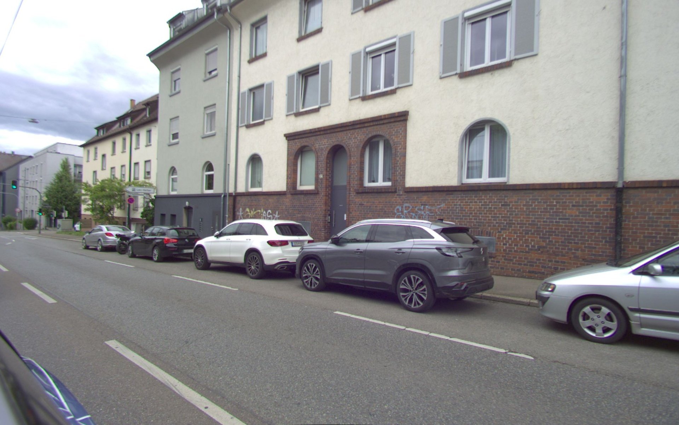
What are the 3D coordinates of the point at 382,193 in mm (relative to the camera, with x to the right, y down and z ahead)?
(1624, -563, 11792)

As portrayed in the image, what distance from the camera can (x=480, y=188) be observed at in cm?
968

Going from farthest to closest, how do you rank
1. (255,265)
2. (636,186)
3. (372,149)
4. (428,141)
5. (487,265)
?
(372,149) > (428,141) > (255,265) > (636,186) > (487,265)

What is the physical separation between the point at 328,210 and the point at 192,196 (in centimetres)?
1055

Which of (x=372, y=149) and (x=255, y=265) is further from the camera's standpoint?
(x=372, y=149)

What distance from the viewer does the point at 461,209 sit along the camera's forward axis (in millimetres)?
9967

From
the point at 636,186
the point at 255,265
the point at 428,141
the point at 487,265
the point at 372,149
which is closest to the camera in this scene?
the point at 487,265

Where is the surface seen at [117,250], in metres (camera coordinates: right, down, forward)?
(-10.41, 1.84, 16.97)

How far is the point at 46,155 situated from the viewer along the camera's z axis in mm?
60353

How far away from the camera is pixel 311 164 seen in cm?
1450

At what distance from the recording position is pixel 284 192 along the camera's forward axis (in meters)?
15.0

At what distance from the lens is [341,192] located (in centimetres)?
1347

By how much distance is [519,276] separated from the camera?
8.98 metres

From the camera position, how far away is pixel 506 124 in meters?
9.36

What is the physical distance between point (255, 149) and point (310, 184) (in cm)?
388

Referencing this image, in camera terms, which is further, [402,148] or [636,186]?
[402,148]

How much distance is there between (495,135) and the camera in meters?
10.0

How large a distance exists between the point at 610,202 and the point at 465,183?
337 cm

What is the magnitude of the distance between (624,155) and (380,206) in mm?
6395

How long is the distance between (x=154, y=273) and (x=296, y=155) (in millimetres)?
6942

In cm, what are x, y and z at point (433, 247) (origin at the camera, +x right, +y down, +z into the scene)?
(168, 60, 596)

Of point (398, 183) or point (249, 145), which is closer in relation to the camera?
point (398, 183)

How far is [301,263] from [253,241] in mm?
2200
